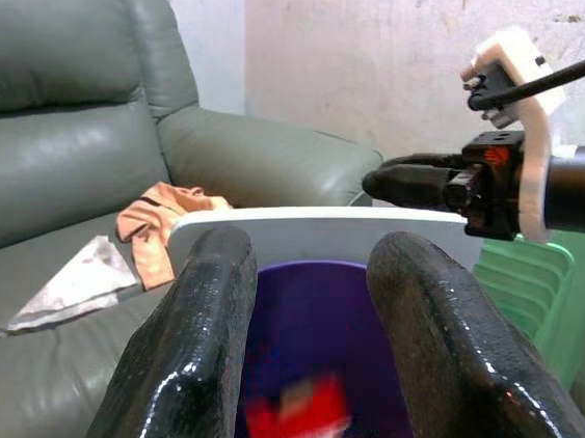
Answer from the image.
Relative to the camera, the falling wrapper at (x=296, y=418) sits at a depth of 53.5cm.
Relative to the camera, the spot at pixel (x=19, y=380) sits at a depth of 52.7cm.
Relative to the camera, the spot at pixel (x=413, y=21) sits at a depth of 104.2cm.
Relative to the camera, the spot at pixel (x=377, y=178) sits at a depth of 29.6cm.
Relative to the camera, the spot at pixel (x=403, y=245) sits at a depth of 9.3cm.
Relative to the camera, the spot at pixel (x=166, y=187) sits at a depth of 93.6cm.
